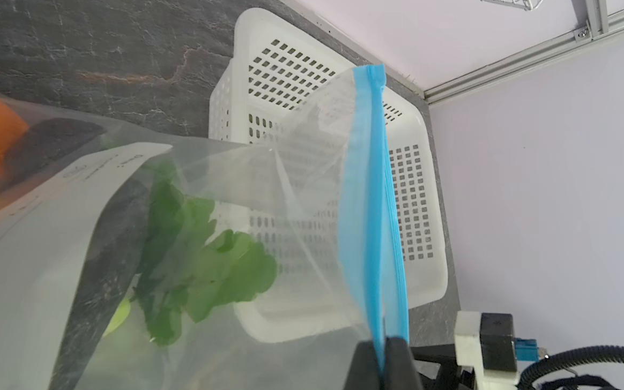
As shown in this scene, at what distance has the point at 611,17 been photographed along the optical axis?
60.2 centimetres

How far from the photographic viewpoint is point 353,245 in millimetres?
79

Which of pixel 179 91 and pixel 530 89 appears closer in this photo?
pixel 179 91

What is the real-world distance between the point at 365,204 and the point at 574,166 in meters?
0.794

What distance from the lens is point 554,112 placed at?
695 mm

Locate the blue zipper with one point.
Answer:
[373, 184]

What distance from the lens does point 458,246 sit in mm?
829

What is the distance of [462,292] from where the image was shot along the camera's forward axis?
2.675 ft

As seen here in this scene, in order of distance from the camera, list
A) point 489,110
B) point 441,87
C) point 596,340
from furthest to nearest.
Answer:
point 441,87 → point 489,110 → point 596,340

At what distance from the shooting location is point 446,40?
2.238ft

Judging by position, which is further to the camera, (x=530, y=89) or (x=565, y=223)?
(x=530, y=89)

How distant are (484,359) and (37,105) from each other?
1.240ft

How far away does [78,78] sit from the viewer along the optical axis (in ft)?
1.040

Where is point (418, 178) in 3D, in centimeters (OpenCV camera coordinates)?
(16.3, -2.4, 52.7)

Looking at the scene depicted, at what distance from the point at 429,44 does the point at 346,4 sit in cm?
22.1

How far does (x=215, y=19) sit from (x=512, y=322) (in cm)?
41.8

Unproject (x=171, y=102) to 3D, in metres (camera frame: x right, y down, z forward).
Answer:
(-0.131, -0.085, 0.369)

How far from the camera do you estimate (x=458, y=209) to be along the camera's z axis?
2.740 ft
